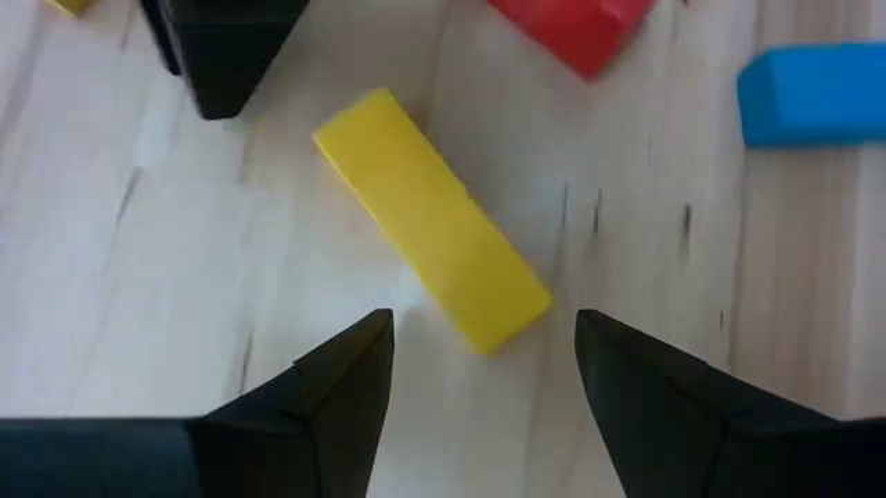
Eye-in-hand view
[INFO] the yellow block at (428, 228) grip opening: 2.4 cm
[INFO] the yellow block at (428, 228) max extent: 7.5 cm
